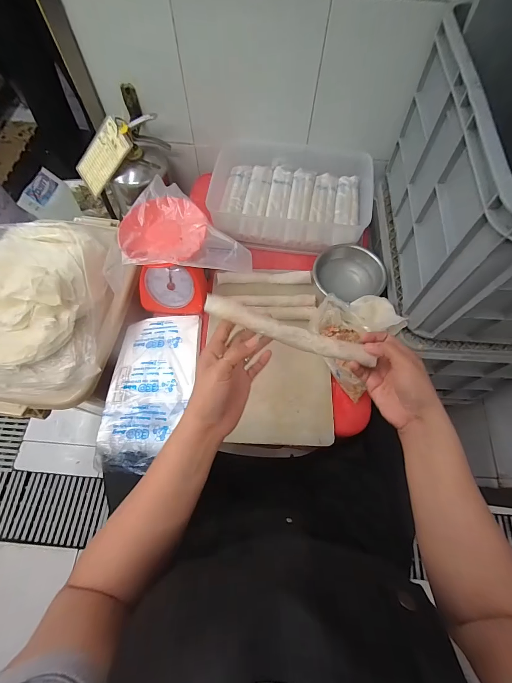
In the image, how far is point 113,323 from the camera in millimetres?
668

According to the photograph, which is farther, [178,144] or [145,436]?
[178,144]

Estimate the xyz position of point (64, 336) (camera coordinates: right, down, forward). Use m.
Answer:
(-0.375, -0.011, 0.598)

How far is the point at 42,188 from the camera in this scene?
3.149 feet

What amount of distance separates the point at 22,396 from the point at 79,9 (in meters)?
0.780

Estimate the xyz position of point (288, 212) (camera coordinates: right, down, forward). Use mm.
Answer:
(81, -327, 773)

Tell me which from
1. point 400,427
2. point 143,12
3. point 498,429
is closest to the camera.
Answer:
point 400,427

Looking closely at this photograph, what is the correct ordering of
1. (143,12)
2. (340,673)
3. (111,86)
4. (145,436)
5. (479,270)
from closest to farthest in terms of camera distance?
(340,673) → (479,270) → (145,436) → (143,12) → (111,86)

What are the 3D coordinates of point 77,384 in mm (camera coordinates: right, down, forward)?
(-356, 86, 606)

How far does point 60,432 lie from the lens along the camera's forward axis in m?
1.167

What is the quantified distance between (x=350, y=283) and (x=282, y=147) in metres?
0.419

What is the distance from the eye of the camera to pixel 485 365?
681 mm

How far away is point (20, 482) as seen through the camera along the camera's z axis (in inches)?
43.19

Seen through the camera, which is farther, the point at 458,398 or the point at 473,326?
the point at 458,398

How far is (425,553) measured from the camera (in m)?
0.368

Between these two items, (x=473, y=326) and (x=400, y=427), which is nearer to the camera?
(x=400, y=427)

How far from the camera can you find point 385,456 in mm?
547

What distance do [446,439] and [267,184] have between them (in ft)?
2.385

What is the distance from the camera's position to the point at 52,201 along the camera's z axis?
3.253 feet

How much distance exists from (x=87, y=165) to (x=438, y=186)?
82.1 cm

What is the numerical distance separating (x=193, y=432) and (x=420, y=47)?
834mm

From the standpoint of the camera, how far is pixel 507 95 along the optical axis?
0.625 meters

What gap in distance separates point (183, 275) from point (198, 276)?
0.033 meters
